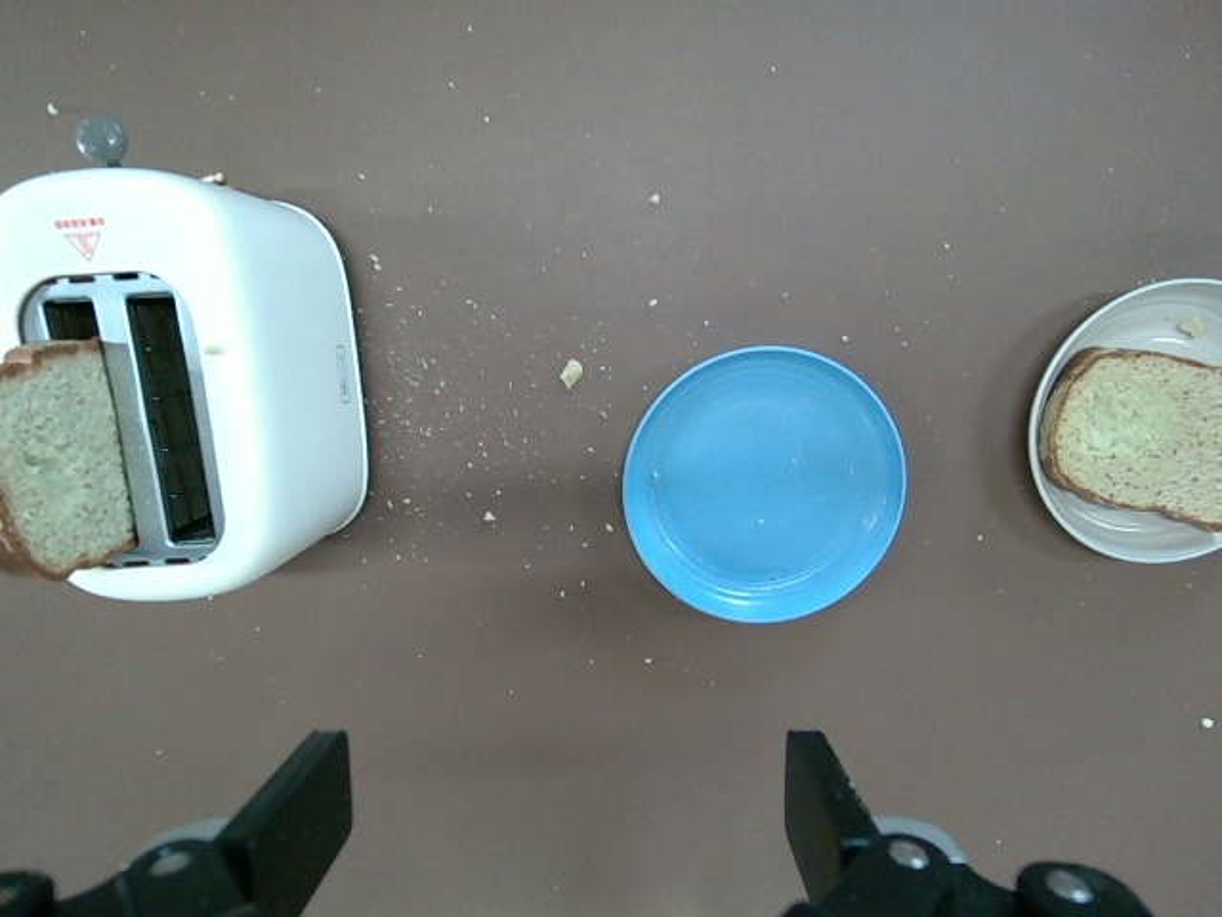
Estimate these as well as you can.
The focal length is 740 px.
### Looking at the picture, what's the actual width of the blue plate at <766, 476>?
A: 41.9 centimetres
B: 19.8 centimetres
B: 19.8 centimetres

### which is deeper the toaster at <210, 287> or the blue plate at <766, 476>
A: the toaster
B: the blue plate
B: the blue plate

